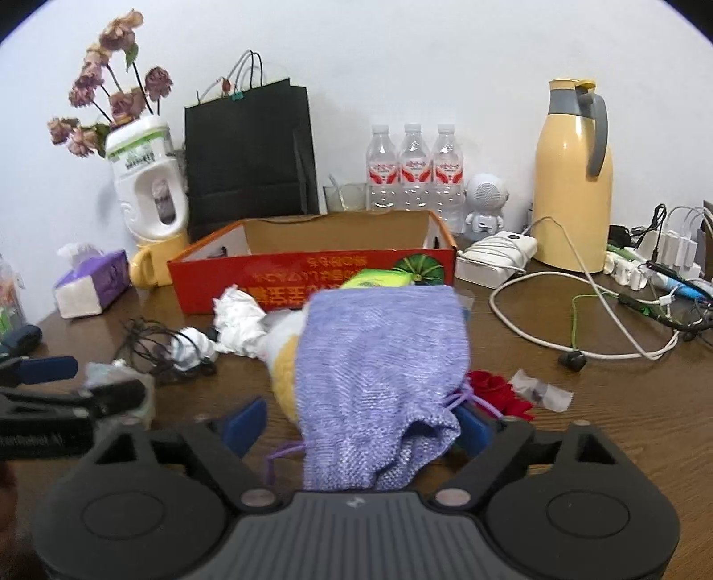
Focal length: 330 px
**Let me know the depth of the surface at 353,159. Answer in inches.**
24.5

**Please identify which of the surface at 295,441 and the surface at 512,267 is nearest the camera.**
surface at 295,441

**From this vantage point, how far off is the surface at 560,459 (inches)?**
2.6

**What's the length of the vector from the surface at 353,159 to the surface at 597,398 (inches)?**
23.8

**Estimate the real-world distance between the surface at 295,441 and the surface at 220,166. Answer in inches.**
22.4

